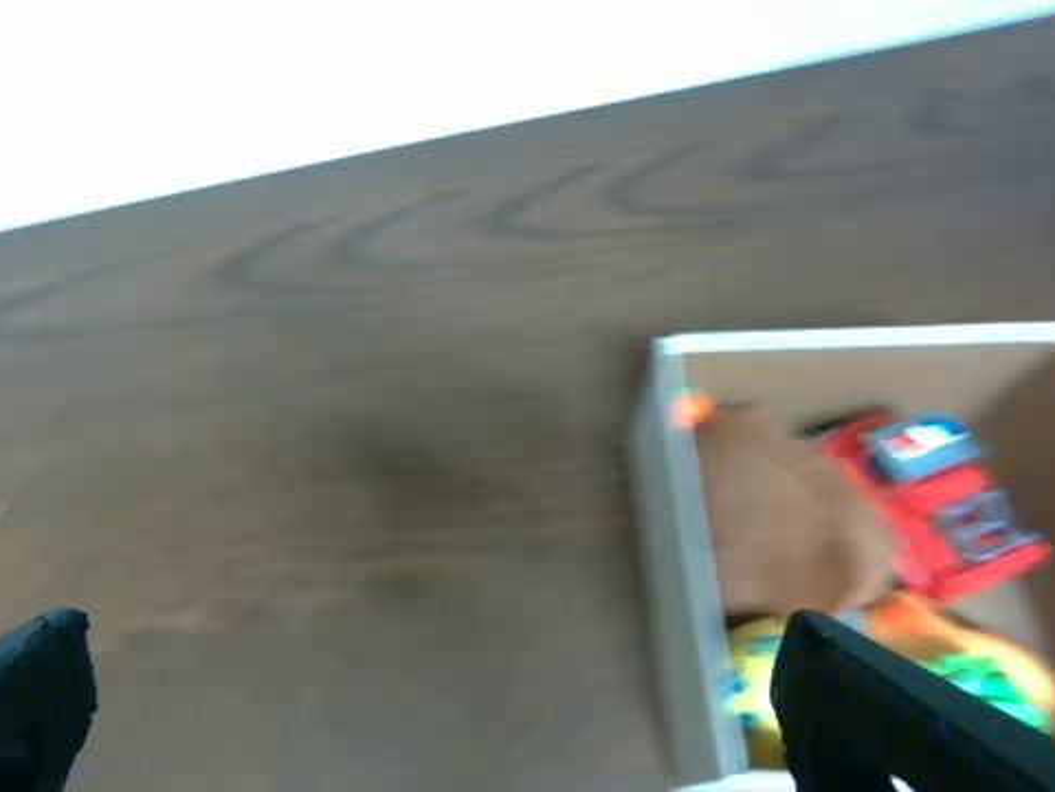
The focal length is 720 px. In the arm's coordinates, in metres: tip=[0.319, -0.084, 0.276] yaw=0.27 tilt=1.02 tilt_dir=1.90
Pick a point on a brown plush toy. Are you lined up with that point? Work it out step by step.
Brown plush toy: at (801, 537)
Spot straight below the gripper: below the image
Error right in the image ≈ 0.143 m
Error up in the image ≈ 0.088 m
Image right, in the arm's axes = (cos(yaw), sin(yaw)) = (cos(0.27), sin(0.27)) = (0.964, 0.267)
Image up, in the arm's axes = (-sin(yaw), cos(yaw)) = (-0.267, 0.964)
Move = error right * image right + error up * image up = 0.143 * (0.964, 0.267) + 0.088 * (-0.267, 0.964) = (0.114, 0.123) m
Goal = tip + move = (0.319, -0.084) + (0.114, 0.123) = (0.433, 0.039) m
Distance to move = sqrt(0.114^2 + 0.123^2) = 0.168 m
Lined up (within 0.02 m)? 0.168 >= 0.02, so no
